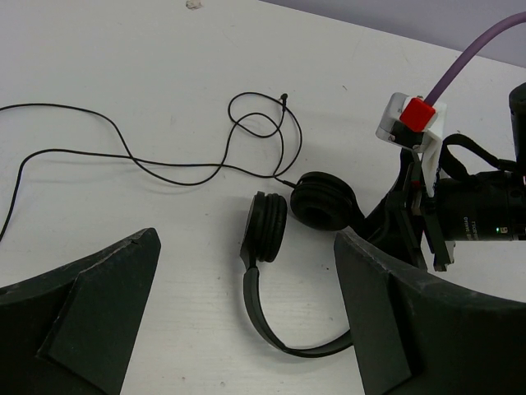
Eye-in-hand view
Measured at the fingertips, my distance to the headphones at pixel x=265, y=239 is 14.8 cm.
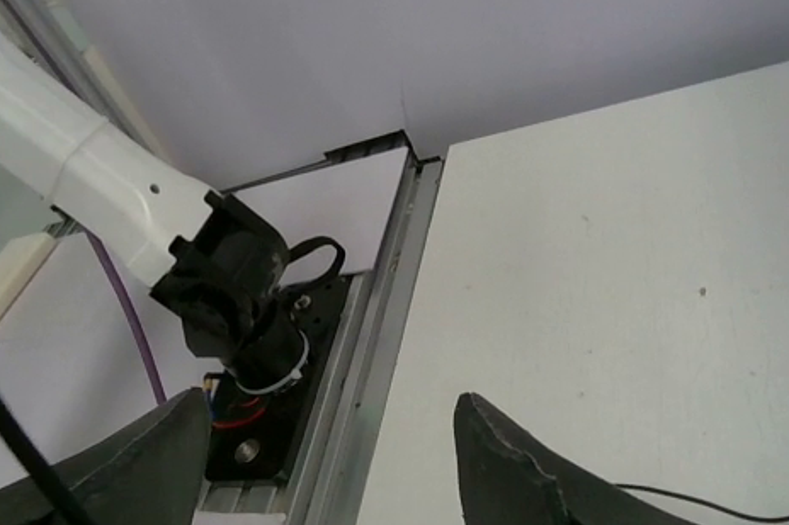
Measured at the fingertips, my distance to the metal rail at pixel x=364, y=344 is 38.6 cm.
